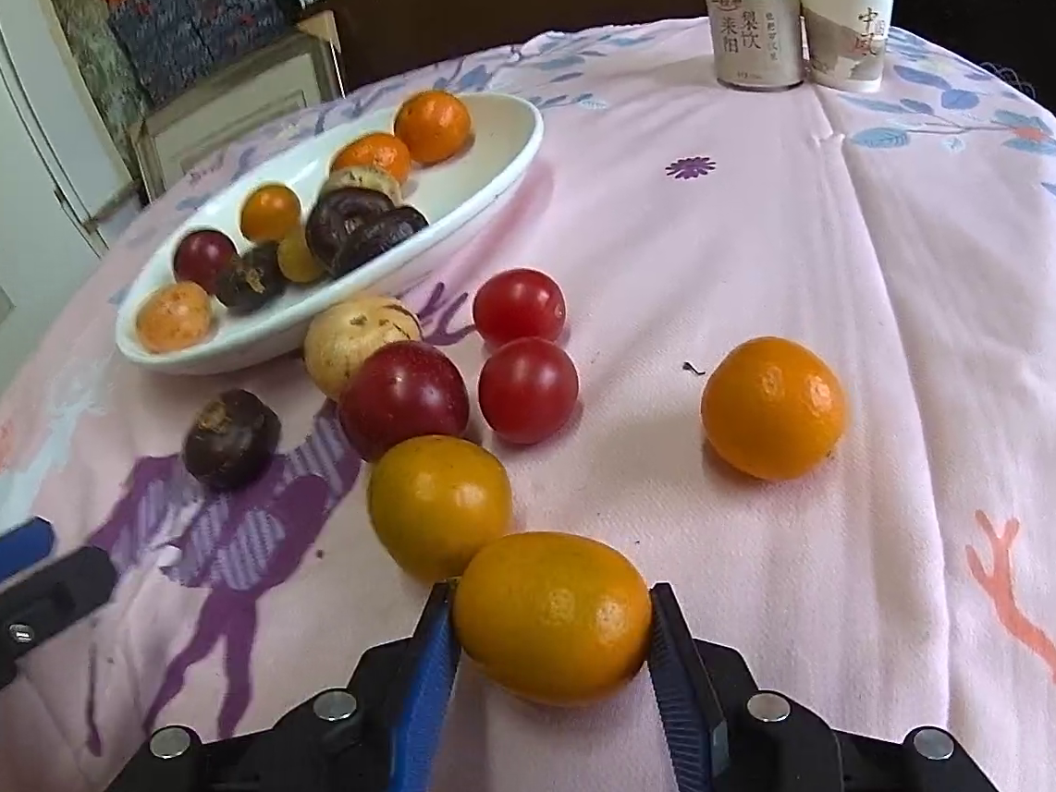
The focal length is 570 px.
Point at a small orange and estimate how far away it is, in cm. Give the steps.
Position in the image: (552, 615)
Edge pixels: (455, 616), (651, 622)
Size in pixels = √((651 − 455)² + (622 − 616)²) = 196 px
Physical size ≈ 3.8 cm
Depth = focal length × physical size ÷ size in pixels = 570 × 3.8 ÷ 196 = 11.1 cm
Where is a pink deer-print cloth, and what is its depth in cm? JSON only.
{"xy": [968, 288], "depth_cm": 16.1}
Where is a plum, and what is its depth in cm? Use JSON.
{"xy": [402, 398], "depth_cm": 15.0}
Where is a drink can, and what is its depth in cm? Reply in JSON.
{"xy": [752, 26], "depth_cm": 27.5}
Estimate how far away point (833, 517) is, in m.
0.134
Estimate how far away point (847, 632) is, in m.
0.115
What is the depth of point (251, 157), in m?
0.461
